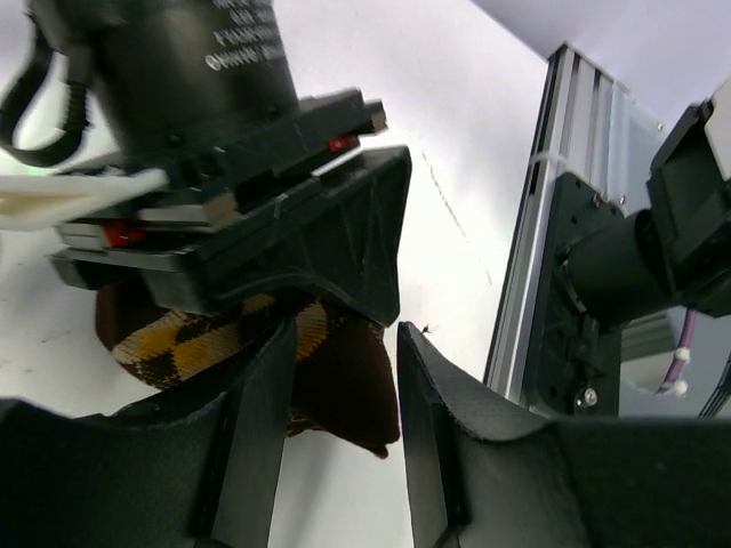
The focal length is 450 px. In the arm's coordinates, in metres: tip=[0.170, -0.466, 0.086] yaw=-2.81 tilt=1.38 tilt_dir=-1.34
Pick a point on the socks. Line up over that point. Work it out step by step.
Socks: at (343, 383)
Spot straight below the gripper: (320, 350)
Offset right in the picture: about 0.010 m
Offset up in the picture: about -0.012 m
Picture right, in the arm's axes = (cos(yaw), sin(yaw)) = (cos(-2.81), sin(-2.81)) = (-0.946, -0.326)
Picture up, in the arm's axes = (-sin(yaw), cos(yaw)) = (0.326, -0.946)
Move = offset right * picture right + offset up * picture up = 0.010 * (-0.946, -0.326) + (-0.012) * (0.326, -0.946) = (-0.013, 0.008) m
New position = tip + move = (0.170, -0.466) + (-0.013, 0.008) = (0.157, -0.458) m
Distance to move = sqrt((-0.013)^2 + 0.008^2) = 0.015 m
Lined up before the move (within 0.02 m)? 0.015 < 0.02, so yes
